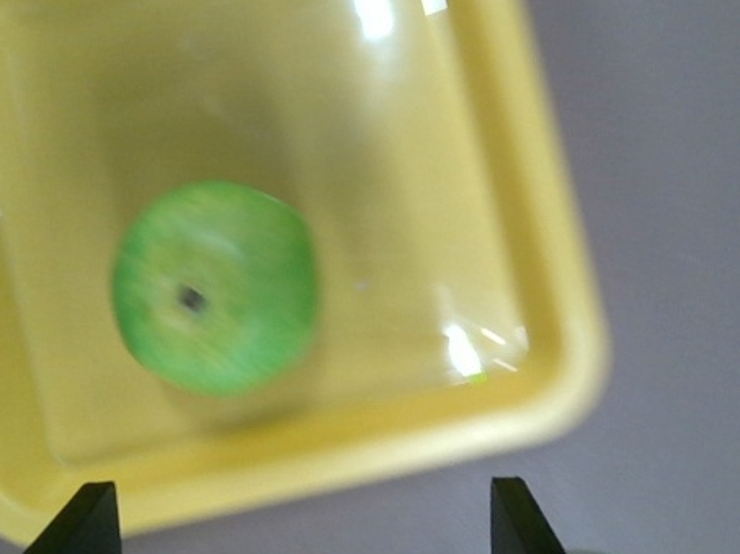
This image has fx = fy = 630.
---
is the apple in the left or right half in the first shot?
left
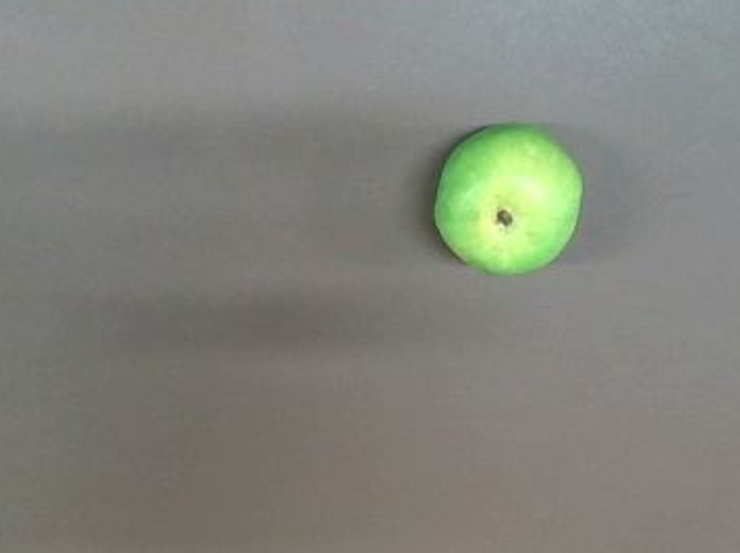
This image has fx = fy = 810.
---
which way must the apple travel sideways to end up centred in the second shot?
left
